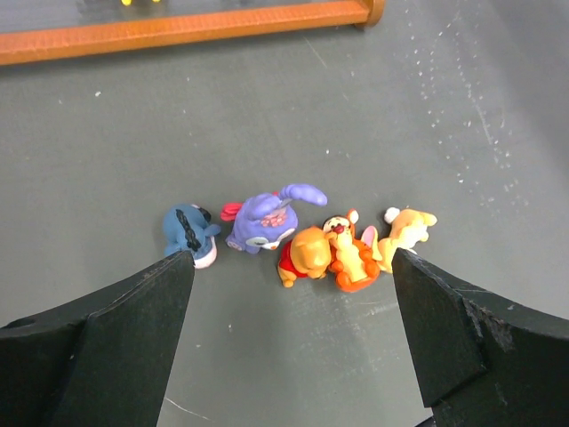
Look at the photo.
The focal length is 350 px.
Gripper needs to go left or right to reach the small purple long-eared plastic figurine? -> Left.
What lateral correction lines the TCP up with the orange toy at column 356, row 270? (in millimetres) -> Right 40 millimeters.
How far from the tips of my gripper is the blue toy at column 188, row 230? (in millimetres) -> Approximately 64 millimeters.
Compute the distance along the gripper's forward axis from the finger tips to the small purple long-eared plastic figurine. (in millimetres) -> Approximately 28 millimeters.
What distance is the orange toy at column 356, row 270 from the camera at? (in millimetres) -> Approximately 213 millimeters.
